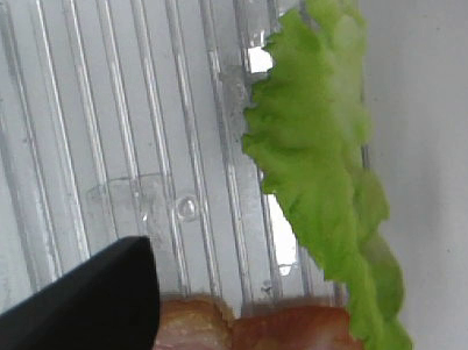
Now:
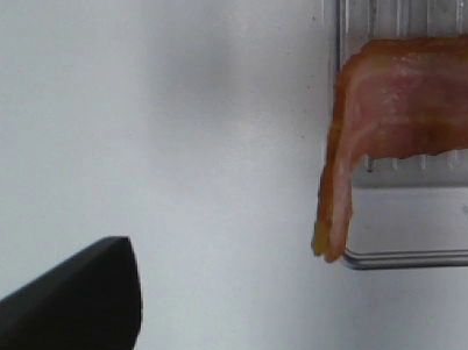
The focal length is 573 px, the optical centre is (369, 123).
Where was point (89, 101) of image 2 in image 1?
out of view
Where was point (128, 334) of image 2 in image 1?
on the gripper
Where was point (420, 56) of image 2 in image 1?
hidden
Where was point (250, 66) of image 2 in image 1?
out of view
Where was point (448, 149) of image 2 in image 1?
out of view
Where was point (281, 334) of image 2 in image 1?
out of view
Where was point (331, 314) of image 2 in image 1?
out of view
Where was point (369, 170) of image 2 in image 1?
out of view
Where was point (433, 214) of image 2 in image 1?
out of view
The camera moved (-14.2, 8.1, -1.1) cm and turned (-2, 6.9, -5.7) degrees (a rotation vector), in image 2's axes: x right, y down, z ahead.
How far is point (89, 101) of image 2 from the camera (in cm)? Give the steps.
In image 1: out of view, so can't triangulate
Estimated depth ~ 20.3 cm
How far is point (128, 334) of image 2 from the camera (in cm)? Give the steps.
In image 1: it moves with the camera, so can't triangulate
Estimated depth ~ 11.4 cm
